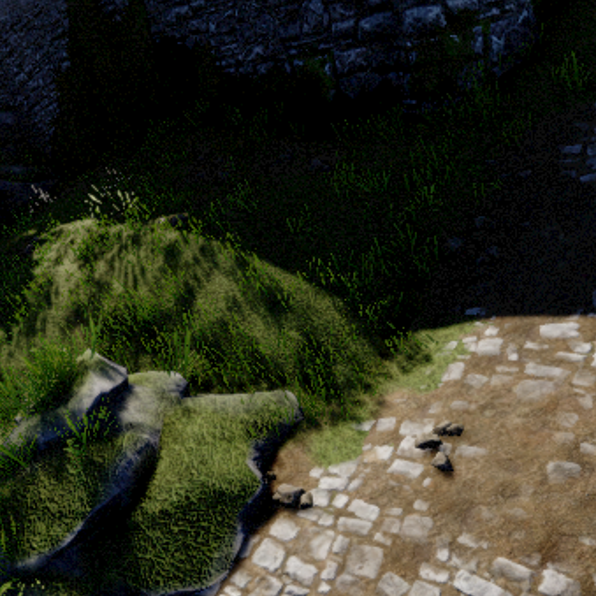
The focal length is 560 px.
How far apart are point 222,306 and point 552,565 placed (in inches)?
242

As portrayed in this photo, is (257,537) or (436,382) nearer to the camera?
(257,537)

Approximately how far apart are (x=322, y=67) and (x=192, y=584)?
1151 cm

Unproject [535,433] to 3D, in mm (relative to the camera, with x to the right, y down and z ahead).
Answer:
(2460, 1450, 6097)

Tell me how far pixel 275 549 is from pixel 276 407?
2.14m

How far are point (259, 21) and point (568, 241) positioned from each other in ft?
30.8

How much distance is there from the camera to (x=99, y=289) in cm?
1117

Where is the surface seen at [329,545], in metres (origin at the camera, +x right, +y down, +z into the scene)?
(0.31, 2.55, 5.65)

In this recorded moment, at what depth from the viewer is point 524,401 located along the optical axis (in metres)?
6.48

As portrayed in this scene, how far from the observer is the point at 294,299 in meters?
9.24

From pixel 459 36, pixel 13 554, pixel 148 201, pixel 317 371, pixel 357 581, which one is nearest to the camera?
pixel 357 581

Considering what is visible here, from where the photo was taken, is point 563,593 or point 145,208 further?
point 145,208

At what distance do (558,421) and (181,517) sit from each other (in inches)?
164

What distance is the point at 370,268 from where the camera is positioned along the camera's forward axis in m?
9.31

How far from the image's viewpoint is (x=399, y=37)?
40.2 ft

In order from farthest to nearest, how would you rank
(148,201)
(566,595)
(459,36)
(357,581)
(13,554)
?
(148,201)
(459,36)
(13,554)
(357,581)
(566,595)

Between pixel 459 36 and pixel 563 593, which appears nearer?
pixel 563 593

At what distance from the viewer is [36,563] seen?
5.57 metres

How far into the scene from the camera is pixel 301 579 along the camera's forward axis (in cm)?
542

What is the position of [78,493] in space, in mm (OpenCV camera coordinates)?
(-2457, 2185, 5916)

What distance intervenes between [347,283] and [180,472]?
4125 mm

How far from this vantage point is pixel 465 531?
541cm

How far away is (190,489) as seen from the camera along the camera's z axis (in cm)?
615
